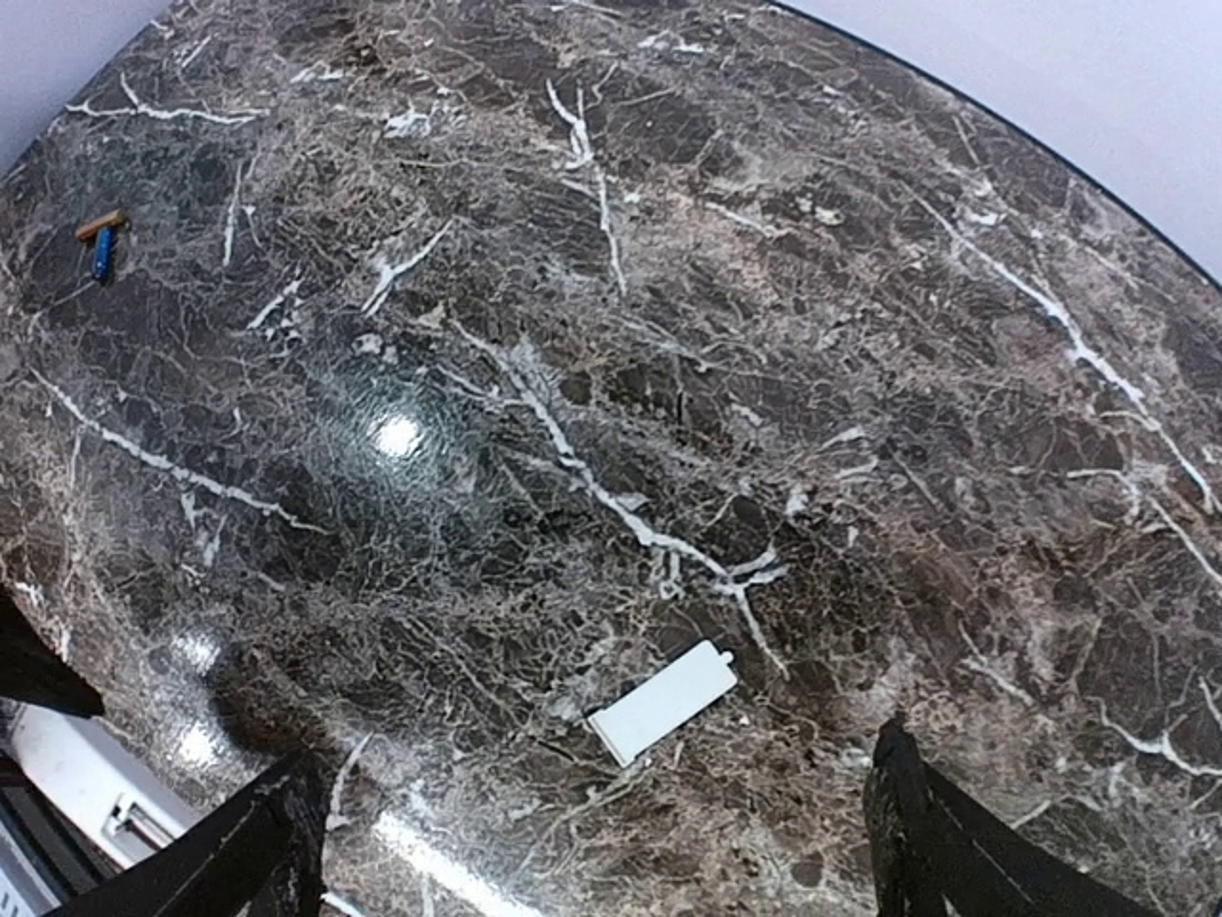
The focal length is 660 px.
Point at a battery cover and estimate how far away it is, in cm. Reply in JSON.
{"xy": [663, 702], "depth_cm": 26.5}
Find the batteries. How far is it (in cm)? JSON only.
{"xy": [100, 237], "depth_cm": 35.0}
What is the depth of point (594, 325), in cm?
31.6
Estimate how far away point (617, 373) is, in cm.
30.9
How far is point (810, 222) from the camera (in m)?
0.33
